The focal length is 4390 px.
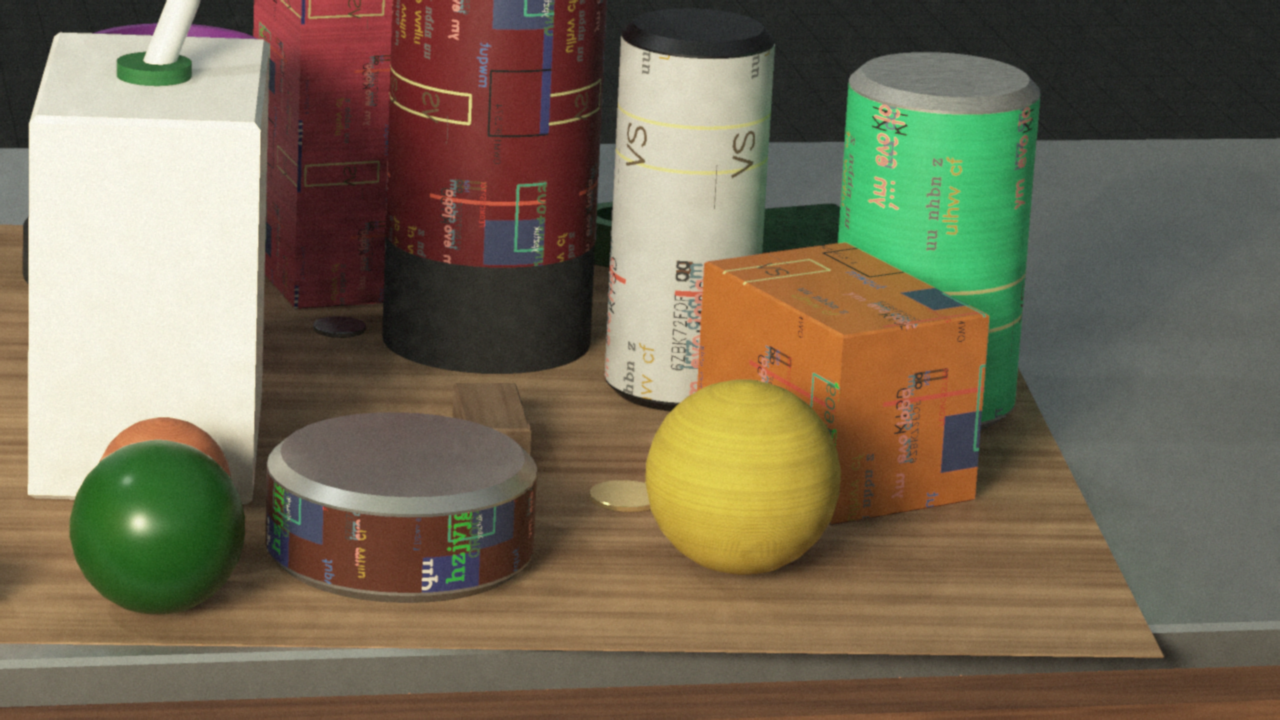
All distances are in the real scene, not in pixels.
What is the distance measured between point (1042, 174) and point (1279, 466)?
349 millimetres

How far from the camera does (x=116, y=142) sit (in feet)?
4.549

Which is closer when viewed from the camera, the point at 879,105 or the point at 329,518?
the point at 329,518

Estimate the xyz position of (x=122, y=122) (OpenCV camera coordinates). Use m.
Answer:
(-0.163, -0.075, 1.385)

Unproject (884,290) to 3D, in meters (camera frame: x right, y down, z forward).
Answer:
(0.082, -0.023, 1.463)

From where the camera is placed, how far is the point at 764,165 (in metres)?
1.521

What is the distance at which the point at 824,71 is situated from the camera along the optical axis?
15.096 ft

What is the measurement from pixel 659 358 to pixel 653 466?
0.153m

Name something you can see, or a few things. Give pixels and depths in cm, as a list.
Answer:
- can [947, 187]: 149.2 cm
- coin [620, 496]: 144.8 cm

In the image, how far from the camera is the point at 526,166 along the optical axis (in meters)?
1.541

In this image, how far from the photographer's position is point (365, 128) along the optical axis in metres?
1.608

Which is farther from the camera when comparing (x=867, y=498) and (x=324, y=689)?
(x=867, y=498)

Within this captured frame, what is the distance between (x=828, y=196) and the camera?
179.5 cm

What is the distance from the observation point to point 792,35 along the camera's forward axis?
186.46 inches

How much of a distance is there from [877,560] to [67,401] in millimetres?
266

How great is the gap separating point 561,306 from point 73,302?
0.225m

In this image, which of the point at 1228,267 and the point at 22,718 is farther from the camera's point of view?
the point at 1228,267

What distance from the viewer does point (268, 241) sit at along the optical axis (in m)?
1.648
